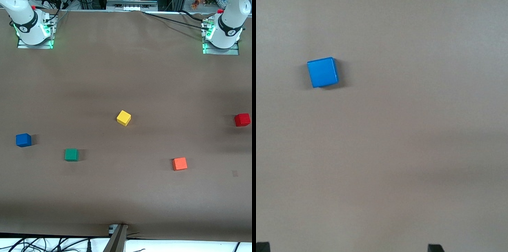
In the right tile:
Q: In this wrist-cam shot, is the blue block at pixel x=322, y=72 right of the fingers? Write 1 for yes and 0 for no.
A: 0
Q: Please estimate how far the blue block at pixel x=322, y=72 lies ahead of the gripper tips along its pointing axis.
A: 371 mm
